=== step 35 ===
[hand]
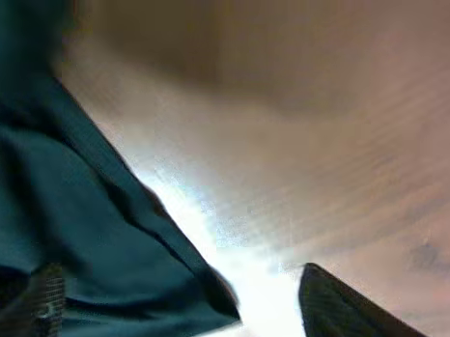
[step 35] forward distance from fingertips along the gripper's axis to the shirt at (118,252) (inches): 3
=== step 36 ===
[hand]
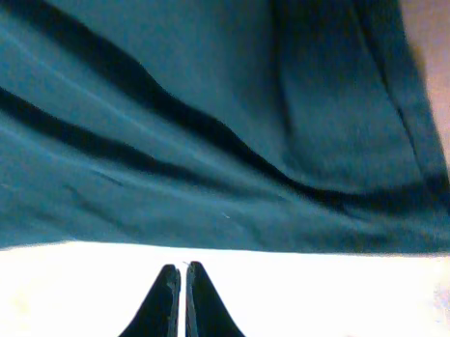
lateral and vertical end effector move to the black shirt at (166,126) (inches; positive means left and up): (+0, +1)
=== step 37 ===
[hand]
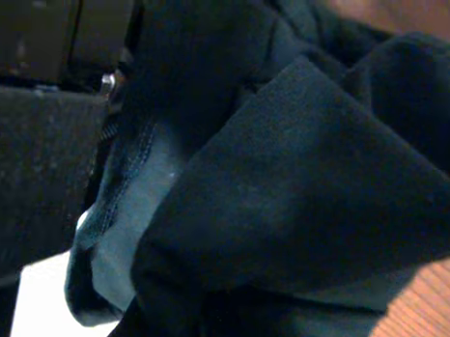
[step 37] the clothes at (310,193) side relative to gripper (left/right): right
